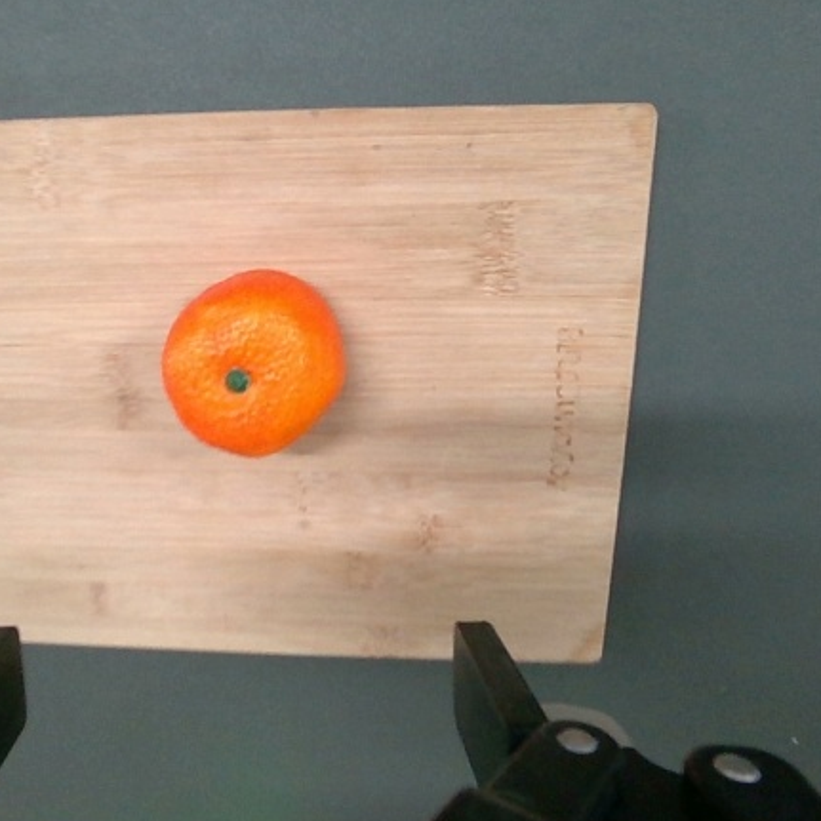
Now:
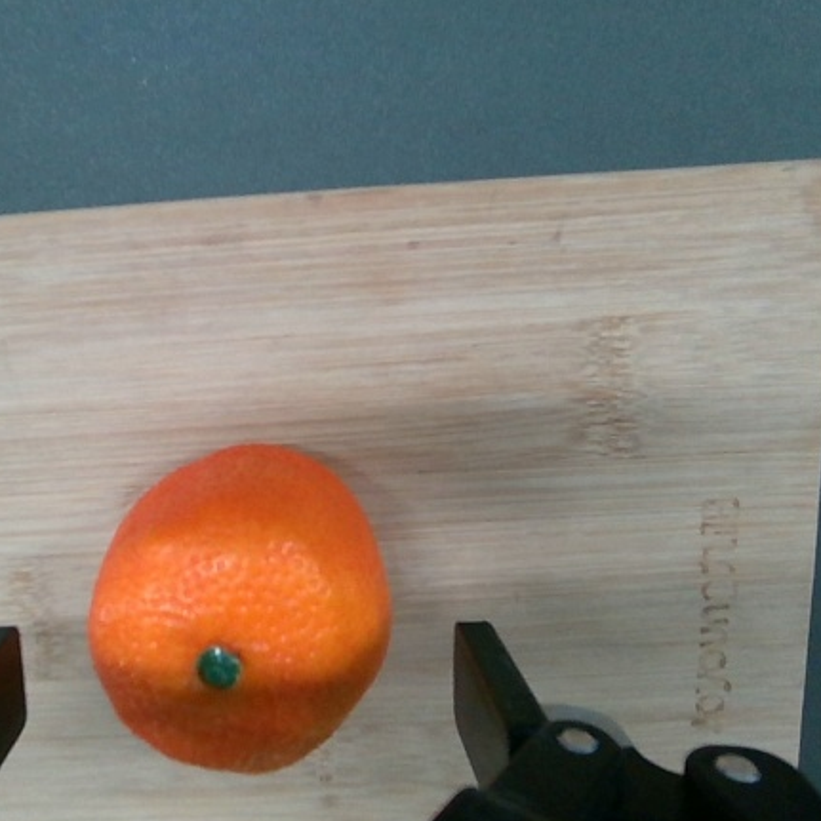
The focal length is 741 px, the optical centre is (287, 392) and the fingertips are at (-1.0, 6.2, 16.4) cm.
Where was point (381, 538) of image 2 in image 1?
[347, 342]
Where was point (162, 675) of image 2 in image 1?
[204, 382]
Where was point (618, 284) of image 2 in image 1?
[507, 179]
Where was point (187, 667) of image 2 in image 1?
[219, 378]
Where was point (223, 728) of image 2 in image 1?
[237, 417]
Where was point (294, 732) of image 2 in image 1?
[278, 424]
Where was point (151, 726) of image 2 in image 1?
[194, 417]
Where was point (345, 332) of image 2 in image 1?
[330, 202]
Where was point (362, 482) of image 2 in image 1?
[337, 304]
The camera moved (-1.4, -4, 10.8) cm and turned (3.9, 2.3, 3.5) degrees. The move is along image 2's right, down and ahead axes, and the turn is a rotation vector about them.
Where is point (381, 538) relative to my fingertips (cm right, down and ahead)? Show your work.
Same point in image 1: (347, 342)
Lens distortion: small
With the camera's turn undone = (347, 342) rotated by (-3.9, -2.3, -3.5) degrees = (315, 390)
Parallax in y = 390 − 538 = -148 px
Pixels from centre = 390 − 392 = -2 px
Depth = (focal length × move down − pixels from centre × move ahead) ÷ parallax = (741 × (-4) − (-2) × 10.8) ÷ (-148) = (-2964 − (-21.6)) ÷ (-148) = -2942.4 ÷ (-148) = 19.9 cm
Right of the camera = (x − centre x) × depth ÷ focal length = (381 − 287) × 19.9 ÷ 741 = 2.5 cm
Down from the camera = (y − centre y) × depth ÷ focal length = (538 − 392) × 19.9 ÷ 741 = 3.9 cm
From the fingertips = (right, down, depth) − fingertips = (2.5, 3.9, 19.9) − (-1.0, 6.2, 16.4) = (3.5, -2.3, 3.5) cm
Between the fingers? no
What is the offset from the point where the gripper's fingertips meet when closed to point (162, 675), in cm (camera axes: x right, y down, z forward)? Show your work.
Same point in image 1: (204, 382)
Lens distortion: small
With the camera's turn undone = (204, 382) rotated by (-3.9, -2.3, -3.5) degrees = (175, 439)
Parallax in y = 439 − 675 = -236 px
Pixels from centre = 439 − 392 = 47 px
Depth = (focal length × move down − pixels from centre × move ahead) ÷ parallax = (741 × (-4) − 47 × 10.8) ÷ (-236) = (-2964 − 507.6) ÷ (-236) = -3471.6 ÷ (-236) = 14.7 cm
Right of the camera = (x − centre x) × depth ÷ focal length = (162 − 287) × 14.7 ÷ 741 = -2.5 cm
Down from the camera = (y − centre y) × depth ÷ focal length = (675 − 392) × 14.7 ÷ 741 = 5.6 cm
From the fingertips = (right, down, depth) − fingertips = (-2.5, 5.6, 14.7) − (-1.0, 6.2, 16.4) = (-1.5, -0.6, -1.7) cm
Between the fingers? yes
